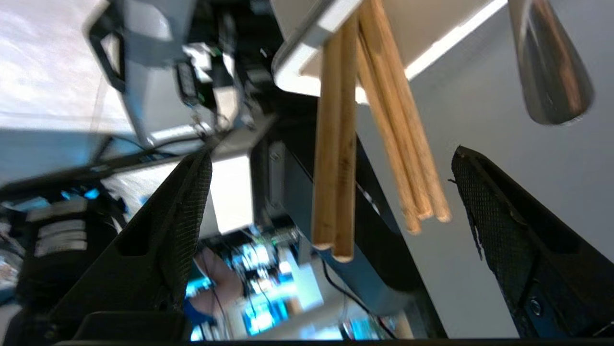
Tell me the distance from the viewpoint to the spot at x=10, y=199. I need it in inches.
12.3 in

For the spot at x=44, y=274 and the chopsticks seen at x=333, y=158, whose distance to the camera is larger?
The spot at x=44, y=274

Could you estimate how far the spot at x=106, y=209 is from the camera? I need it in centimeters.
34.2 cm

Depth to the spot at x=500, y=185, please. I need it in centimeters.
9.4 cm

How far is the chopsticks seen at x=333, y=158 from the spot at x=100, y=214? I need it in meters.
0.330 m

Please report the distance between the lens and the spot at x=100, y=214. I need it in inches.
13.2 in

